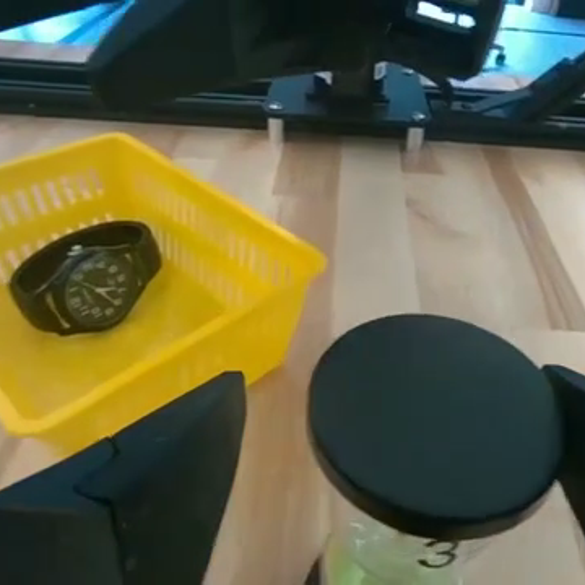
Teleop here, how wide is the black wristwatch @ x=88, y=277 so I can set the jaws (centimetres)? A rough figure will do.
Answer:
That'd be about 6 centimetres.
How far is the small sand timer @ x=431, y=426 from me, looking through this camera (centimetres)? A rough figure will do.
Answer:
Roughly 9 centimetres from the viewpoint.
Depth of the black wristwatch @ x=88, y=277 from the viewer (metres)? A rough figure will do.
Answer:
Maybe 0.22 metres.
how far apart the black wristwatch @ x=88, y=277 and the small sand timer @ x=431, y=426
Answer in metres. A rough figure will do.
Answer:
About 0.19 metres apart.
